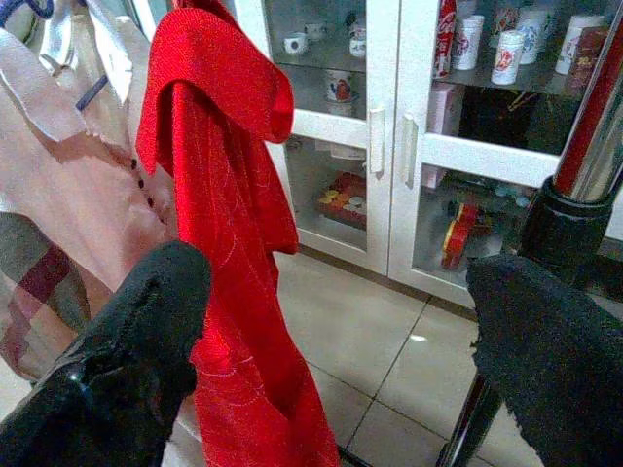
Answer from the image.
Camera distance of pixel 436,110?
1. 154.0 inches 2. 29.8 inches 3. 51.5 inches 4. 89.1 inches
2. 29.8 inches

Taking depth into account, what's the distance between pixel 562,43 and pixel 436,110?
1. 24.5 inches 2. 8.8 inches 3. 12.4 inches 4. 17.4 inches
2. 8.8 inches

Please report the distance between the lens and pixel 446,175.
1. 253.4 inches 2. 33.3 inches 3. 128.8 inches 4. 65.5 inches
2. 33.3 inches

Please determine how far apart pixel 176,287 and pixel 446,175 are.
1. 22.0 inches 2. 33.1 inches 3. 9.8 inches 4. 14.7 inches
2. 33.1 inches

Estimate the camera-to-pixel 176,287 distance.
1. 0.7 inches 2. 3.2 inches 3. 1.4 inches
2. 3.2 inches

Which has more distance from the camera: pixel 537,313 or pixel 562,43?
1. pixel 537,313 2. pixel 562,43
2. pixel 562,43

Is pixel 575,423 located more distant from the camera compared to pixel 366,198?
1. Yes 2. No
2. No

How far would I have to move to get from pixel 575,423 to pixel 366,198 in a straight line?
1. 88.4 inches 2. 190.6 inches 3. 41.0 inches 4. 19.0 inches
3. 41.0 inches

